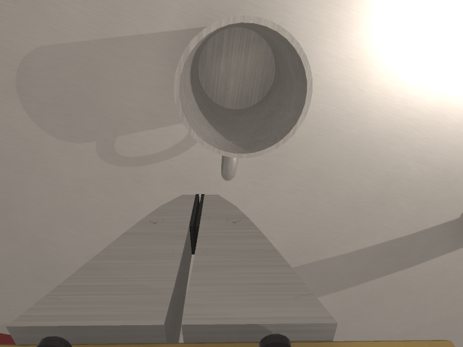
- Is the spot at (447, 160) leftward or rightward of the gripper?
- Right!
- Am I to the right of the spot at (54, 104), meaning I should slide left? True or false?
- True.
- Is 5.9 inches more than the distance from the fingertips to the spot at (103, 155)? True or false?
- False.
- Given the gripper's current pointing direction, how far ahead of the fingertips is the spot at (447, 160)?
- Approximately 7.2 inches.
